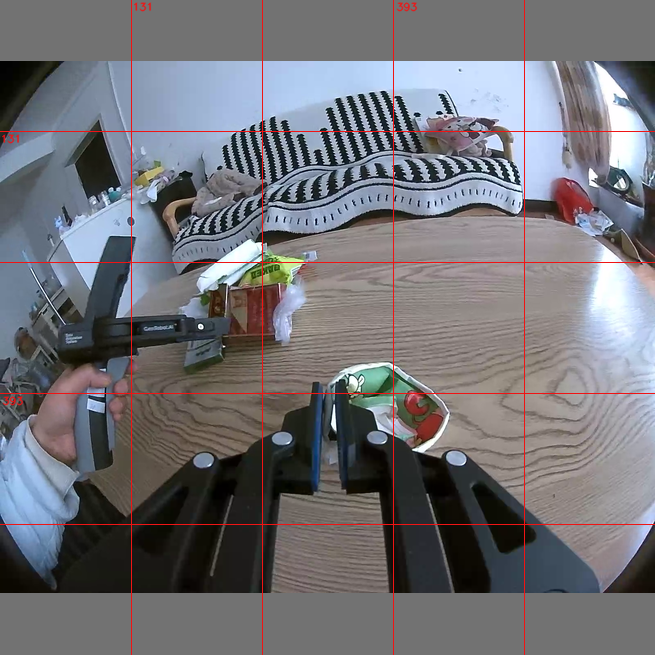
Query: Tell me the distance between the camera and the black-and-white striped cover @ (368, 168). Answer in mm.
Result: 855 millimeters.
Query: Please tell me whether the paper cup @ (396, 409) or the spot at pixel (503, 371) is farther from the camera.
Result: The spot at pixel (503, 371).
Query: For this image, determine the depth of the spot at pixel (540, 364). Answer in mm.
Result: 162 millimeters.
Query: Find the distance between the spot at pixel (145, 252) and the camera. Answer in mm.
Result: 1300 millimeters.
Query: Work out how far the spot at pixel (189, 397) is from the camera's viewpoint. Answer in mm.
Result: 250 millimeters.
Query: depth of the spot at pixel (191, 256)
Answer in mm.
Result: 1051 millimeters.
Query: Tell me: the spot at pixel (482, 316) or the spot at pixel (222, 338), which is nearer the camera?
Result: The spot at pixel (482, 316).
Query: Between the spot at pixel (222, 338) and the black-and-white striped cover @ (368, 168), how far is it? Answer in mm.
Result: 916 millimeters.
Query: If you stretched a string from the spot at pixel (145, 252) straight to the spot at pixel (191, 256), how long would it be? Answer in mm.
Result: 641 millimeters.
